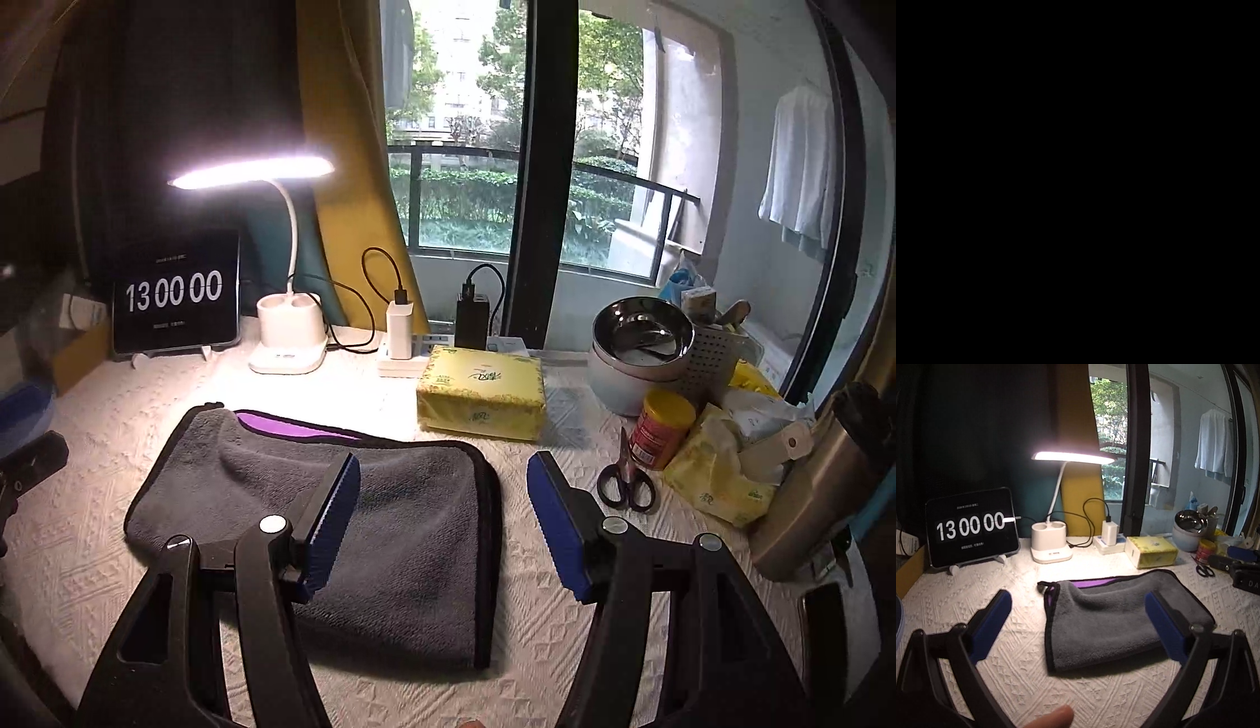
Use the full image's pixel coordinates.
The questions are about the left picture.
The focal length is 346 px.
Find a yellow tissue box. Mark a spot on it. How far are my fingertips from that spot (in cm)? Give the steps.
Where the fingertips would meet: at (445, 461), depth ≈ 12.9 cm
Yellow tissue box: at (483, 393), depth ≈ 31.0 cm
Ahead = object depth - fingertip depth = 31.0 - 12.9 = 18.1 cm
Right of the fingertips ≈ 3.4 cm
Down from the fingertips ≈ -1.2 cm
Total distance = sqrt(ahead^2 + right^2 + down^2) = sqrt(18.1^2 + 3.4^2 + (-1.2)^2) = 18.5 cm
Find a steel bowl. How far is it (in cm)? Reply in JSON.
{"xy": [643, 331], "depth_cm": 35.0}
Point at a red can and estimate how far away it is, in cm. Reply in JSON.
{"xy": [661, 429], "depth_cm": 26.7}
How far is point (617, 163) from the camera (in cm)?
190.3
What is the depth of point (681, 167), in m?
1.59
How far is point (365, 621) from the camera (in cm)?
15.1
